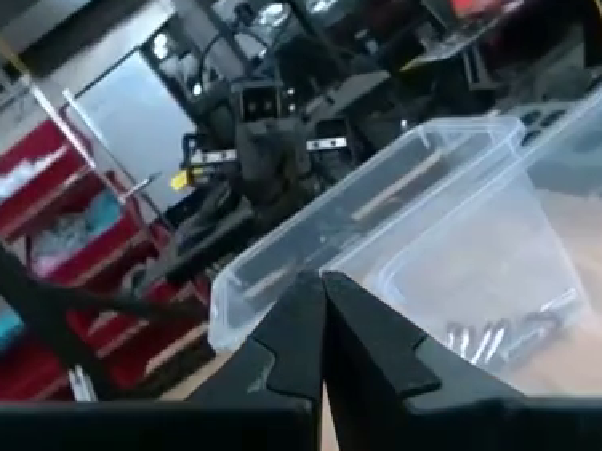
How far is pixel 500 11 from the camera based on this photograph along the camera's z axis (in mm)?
2567

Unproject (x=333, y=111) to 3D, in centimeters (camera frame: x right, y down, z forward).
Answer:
(7.7, -27.3, 122.9)

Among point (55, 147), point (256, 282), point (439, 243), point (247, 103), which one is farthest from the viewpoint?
point (55, 147)

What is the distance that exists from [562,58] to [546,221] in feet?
11.611

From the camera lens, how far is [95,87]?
3.150 m

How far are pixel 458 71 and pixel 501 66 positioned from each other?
0.687 m

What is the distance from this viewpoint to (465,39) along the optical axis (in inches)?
98.86

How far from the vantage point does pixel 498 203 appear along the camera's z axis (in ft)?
1.152

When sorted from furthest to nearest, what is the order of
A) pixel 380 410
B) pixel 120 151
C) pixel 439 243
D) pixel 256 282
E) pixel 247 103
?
pixel 120 151 → pixel 247 103 → pixel 256 282 → pixel 439 243 → pixel 380 410

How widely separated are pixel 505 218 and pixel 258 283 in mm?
221

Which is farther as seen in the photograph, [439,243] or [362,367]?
[439,243]

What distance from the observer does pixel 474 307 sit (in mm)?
365

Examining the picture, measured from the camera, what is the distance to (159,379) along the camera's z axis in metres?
0.791

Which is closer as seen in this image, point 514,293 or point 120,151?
point 514,293

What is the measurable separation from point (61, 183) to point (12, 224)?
34.7 centimetres

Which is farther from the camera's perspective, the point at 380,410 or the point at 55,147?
the point at 55,147

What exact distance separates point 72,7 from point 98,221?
151.1 centimetres

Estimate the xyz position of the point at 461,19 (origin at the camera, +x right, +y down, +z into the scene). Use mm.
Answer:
(866, -1113, 2789)

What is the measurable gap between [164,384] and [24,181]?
92.43 inches

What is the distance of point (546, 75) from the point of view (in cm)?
345.6

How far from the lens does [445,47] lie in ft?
8.747

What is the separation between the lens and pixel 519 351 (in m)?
0.395

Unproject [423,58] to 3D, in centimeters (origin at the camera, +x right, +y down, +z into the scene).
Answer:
(67.5, -92.7, 286.1)
